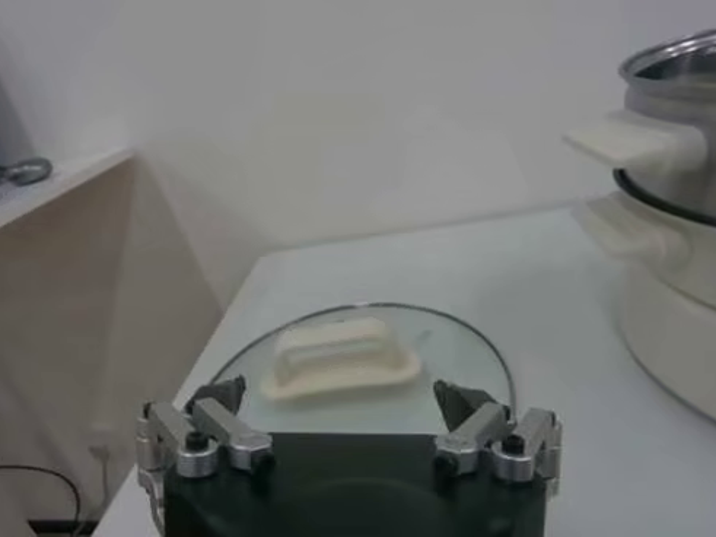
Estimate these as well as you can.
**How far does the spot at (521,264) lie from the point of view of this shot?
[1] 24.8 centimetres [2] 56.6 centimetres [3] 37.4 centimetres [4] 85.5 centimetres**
2

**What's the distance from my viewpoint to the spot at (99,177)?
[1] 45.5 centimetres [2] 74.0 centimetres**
2

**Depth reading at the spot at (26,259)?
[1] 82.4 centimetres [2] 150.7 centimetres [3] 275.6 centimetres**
1

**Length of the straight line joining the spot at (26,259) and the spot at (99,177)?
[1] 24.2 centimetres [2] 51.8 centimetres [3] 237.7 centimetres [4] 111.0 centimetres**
1

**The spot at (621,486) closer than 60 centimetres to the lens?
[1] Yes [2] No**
1

